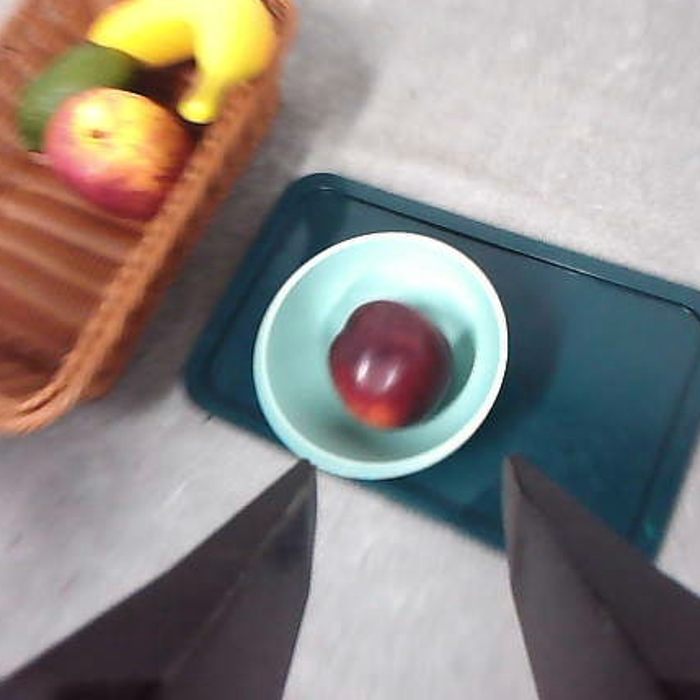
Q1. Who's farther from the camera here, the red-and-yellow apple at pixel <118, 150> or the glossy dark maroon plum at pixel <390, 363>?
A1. the red-and-yellow apple

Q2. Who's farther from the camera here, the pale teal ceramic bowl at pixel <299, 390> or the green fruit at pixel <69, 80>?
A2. the green fruit

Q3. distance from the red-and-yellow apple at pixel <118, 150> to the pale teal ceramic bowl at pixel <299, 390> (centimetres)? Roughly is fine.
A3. 17 centimetres

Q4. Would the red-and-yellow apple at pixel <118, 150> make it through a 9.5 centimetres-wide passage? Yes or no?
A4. yes

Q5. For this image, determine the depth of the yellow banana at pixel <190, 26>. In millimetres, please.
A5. 423 millimetres

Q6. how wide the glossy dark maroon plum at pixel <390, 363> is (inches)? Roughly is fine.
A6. 2 inches

